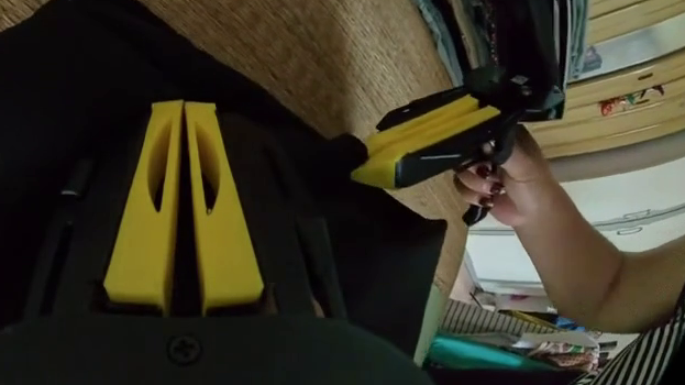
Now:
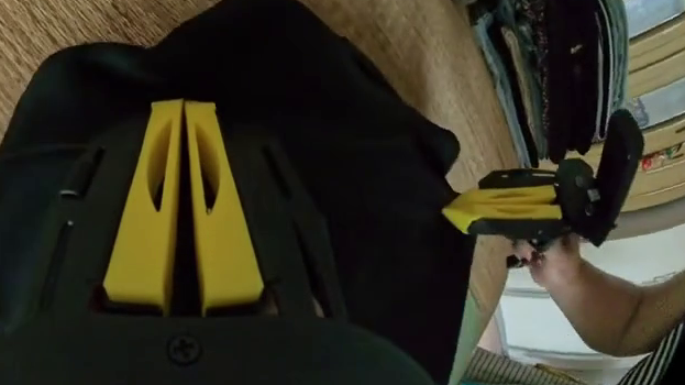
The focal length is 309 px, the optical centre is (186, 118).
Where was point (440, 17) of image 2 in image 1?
out of view
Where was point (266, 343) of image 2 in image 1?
on the gripper
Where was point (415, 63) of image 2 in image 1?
[335, 39]
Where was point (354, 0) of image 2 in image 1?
out of view
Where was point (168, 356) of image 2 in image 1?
on the gripper
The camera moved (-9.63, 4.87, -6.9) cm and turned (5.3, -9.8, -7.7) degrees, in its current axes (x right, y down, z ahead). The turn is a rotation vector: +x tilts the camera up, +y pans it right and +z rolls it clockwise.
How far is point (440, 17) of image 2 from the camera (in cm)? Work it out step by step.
In image 1: out of view, so can't triangulate
Estimated depth ~ 47.4 cm
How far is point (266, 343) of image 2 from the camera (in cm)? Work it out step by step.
In image 1: it moves with the camera, so can't triangulate
Estimated depth ~ 4.8 cm
